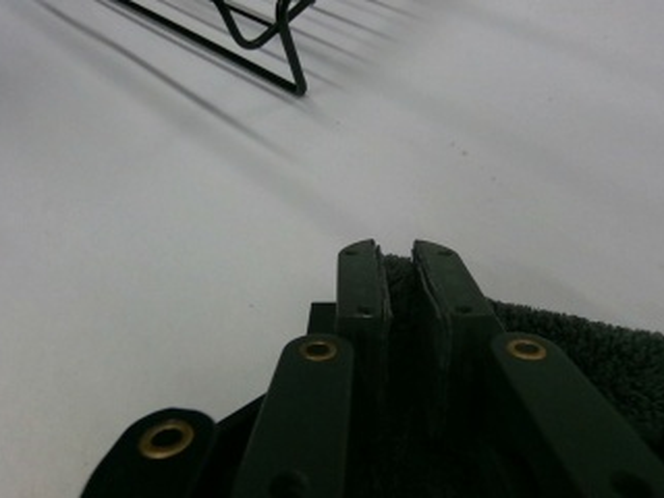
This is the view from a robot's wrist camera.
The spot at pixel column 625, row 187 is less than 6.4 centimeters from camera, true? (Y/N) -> N
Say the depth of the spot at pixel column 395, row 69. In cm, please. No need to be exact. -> approximately 19 centimeters
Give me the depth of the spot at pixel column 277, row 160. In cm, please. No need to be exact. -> approximately 18 centimeters
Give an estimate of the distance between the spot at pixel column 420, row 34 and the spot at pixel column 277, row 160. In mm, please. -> approximately 90 millimeters
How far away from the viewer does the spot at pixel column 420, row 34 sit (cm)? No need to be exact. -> approximately 20 centimeters
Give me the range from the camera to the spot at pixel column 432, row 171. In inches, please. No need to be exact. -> approximately 6 inches
